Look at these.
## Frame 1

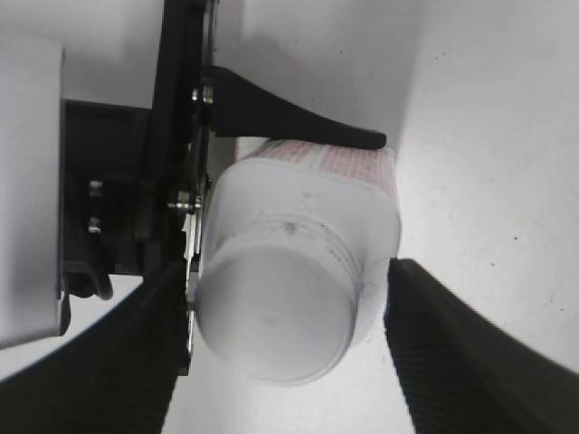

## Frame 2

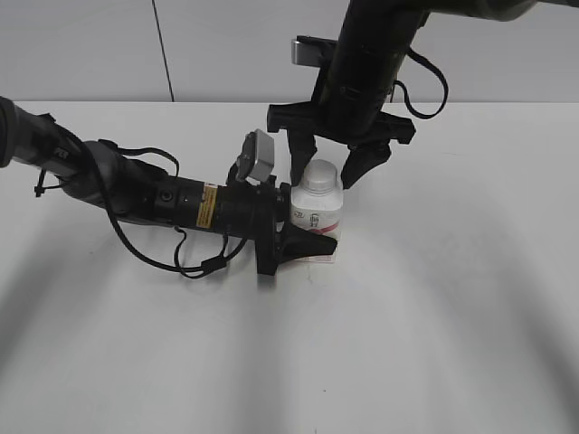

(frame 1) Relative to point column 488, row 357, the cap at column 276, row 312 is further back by 26 mm.
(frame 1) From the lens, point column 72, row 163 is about 146 mm away.
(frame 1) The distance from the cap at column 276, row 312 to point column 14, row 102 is 68 mm.
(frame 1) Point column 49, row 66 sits 89 mm from the camera.
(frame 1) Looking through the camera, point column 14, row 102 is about 87 mm away.
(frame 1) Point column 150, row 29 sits 208 mm from the camera.
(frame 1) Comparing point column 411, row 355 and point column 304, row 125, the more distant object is point column 304, row 125.
